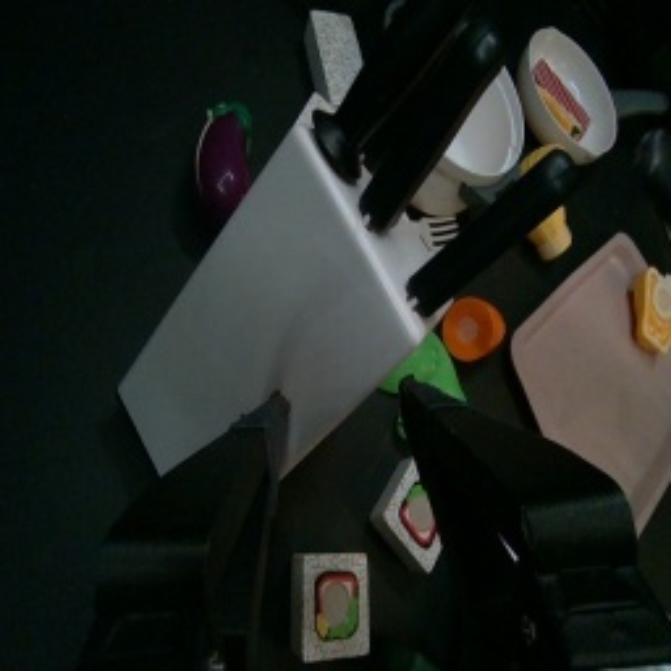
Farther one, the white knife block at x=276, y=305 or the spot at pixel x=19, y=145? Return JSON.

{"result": "spot at pixel x=19, y=145"}

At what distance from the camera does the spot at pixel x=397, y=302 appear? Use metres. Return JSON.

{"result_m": 0.138}

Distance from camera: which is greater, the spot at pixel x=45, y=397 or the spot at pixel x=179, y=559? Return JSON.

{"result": "spot at pixel x=45, y=397"}

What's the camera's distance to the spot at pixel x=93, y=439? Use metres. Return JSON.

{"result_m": 0.220}

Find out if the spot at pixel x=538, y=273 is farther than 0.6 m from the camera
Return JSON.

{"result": false}

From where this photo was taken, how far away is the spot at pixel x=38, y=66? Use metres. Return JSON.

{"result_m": 0.261}

